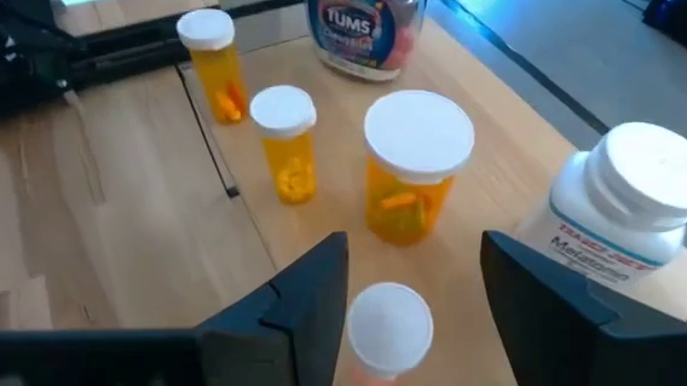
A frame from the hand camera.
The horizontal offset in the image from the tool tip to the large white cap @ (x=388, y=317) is 0.9 centimetres left.
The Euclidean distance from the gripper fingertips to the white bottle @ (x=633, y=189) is 7.7 centimetres.
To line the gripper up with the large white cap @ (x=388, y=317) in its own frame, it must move 2.5 centimetres down.
